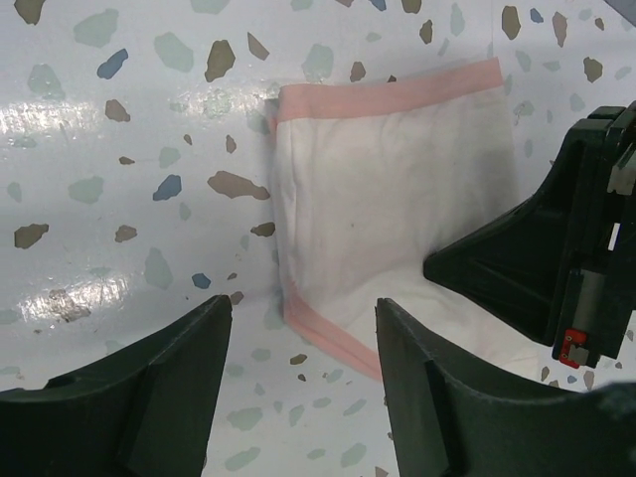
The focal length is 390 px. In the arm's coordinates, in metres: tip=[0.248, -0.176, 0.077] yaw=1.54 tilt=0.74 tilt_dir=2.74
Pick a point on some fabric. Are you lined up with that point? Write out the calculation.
Fabric: pixel (392, 169)
Going straight down, the gripper lands at: (269, 267)
Offset right in the image ≈ 0.072 m
Offset up in the image ≈ 0.054 m
Image right, in the arm's axes = (cos(yaw), sin(yaw)) = (cos(1.54), sin(1.54)) = (0.031, 1.000)
Image up, in the arm's axes = (-sin(yaw), cos(yaw)) = (-1.000, 0.031)
Move = offset right × image right + offset up × image up = 0.072 × (0.031, 1.000) + 0.054 × (-1.000, 0.031) = (-0.052, 0.074) m
Target = tip + move = (0.248, -0.176) + (-0.052, 0.074) = (0.196, -0.102) m
Distance to move = √((-0.052)² + 0.074²) = 0.090 m
Lined up (within 0.02 m)? 0.090 ≥ 0.02, so no
